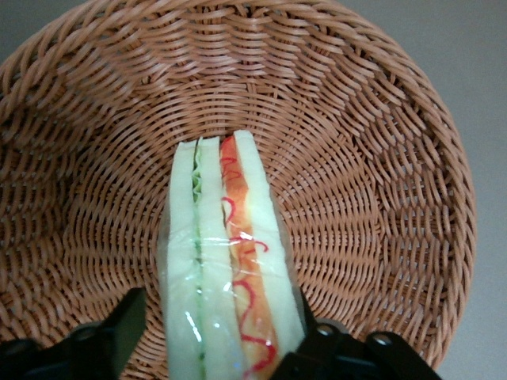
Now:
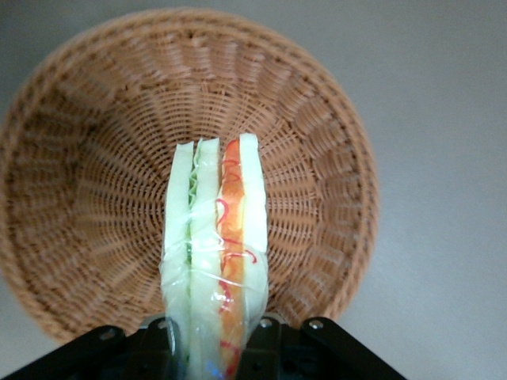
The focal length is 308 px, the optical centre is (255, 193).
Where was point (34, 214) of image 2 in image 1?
[8, 249]
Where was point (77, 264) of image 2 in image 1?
[63, 316]
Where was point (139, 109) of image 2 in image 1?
[162, 110]
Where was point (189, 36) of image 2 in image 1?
[245, 16]
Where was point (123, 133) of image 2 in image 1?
[139, 140]
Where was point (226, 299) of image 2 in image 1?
moved
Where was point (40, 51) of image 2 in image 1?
[31, 27]
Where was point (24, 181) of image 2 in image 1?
[0, 202]
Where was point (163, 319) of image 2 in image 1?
on the gripper
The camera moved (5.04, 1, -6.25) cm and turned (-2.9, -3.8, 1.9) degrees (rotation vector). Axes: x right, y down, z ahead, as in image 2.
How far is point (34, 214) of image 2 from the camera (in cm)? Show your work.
Same point in image 1: (8, 249)
Lens distortion: small
Corrected for the turn = (8, 249) rotated by (2.9, 3.8, -1.9) degrees = (43, 238)
Shift in y = 238 - 214 = 24 px
Pixels from centre = 238 - 193 = 45 px
Depth = (focal length * move down - pixels from centre * move ahead) / shift = (308 * 1 - 45 * (-6.25)) / 24 = (308 - (-281.25)) / 24 = 589.25 / 24 = 24.6 cm
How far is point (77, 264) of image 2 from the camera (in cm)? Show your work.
Same point in image 1: (63, 316)
Lens distortion: small
Corrected for the turn = (63, 316) rotated by (2.9, 3.8, -1.9) degrees = (97, 300)
Shift in y = 300 - 264 = 36 px
Pixels from centre = 300 - 193 = 107 px
Depth = (focal length * move down - pixels from centre * move ahead) / shift = (308 * 1 - 107 * (-6.25)) / 36 = (308 - (-668.75)) / 36 = 976.75 / 36 = 27.1 cm
